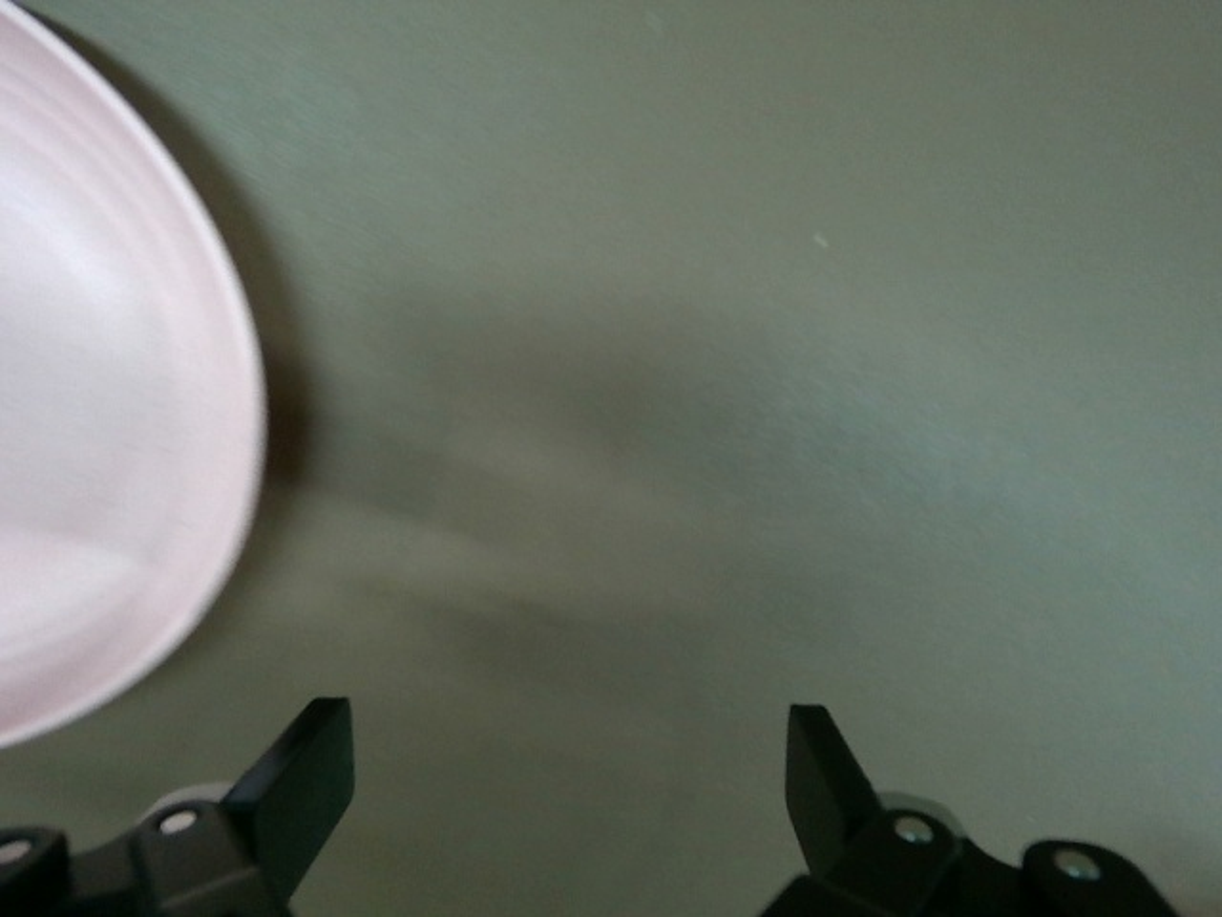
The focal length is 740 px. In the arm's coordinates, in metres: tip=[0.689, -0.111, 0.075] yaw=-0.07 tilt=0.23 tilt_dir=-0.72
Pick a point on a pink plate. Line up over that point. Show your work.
Pink plate: at (128, 354)
Going straight down, the gripper lands at: (541, 608)
Error right in the picture ≈ -0.104 m
Error up in the picture ≈ 0.085 m
Picture right, in the arm's axes = (cos(yaw), sin(yaw)) = (cos(-0.07), sin(-0.07)) = (0.998, -0.070)
Picture up, in the arm's axes = (-sin(yaw), cos(yaw)) = (0.070, 0.998)
Move = error right · picture right + error up · picture up = -0.104 · (0.998, -0.070) + 0.085 · (0.070, 0.998) = (-0.098, 0.092) m
New position = tip + move = (0.689, -0.111) + (-0.098, 0.092) = (0.591, -0.019) m
Distance to move = √((-0.098)² + 0.092²) = 0.134 m
Lined up before moving (within 0.02 m)? 0.134 ≥ 0.02, so no
